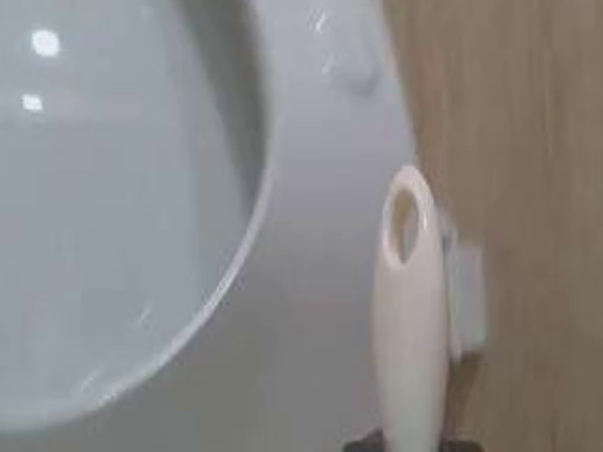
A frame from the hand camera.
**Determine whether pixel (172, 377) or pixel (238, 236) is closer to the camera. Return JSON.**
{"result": "pixel (172, 377)"}

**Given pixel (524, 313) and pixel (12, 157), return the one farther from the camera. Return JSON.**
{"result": "pixel (524, 313)"}

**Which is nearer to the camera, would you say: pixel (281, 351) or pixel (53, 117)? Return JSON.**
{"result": "pixel (281, 351)"}

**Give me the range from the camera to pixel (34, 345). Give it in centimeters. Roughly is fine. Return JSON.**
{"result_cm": 30}

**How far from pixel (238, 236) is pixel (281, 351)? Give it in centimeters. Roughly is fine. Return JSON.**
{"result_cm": 9}

